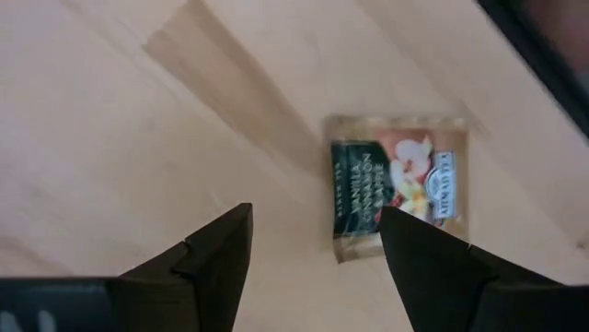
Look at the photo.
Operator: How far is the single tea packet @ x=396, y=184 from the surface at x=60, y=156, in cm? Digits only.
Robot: 14.5
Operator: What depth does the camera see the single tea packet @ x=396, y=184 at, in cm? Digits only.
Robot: 14.4
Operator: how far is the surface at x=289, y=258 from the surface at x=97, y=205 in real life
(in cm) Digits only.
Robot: 8.5
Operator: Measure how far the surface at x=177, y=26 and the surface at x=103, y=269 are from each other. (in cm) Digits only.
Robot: 10.7
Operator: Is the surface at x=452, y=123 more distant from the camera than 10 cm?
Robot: yes
